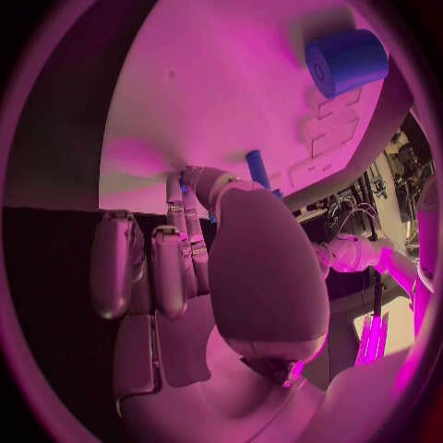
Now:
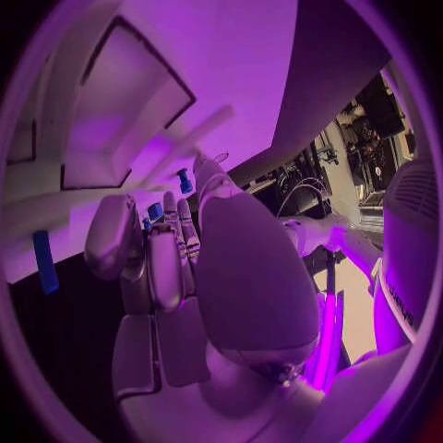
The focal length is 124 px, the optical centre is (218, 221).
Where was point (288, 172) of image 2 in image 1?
[340, 202]
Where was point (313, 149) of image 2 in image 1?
[366, 179]
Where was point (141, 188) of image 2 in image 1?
[288, 170]
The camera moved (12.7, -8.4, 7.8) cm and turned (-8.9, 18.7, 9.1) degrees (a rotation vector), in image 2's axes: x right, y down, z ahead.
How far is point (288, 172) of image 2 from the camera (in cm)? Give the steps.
Same point in image 1: (340, 202)
Lens distortion: too large to triangulate
Depth ≈ 112.5 cm
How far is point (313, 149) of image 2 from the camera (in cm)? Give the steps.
Same point in image 1: (366, 179)
Lens distortion: too large to triangulate
Depth ≈ 45.7 cm
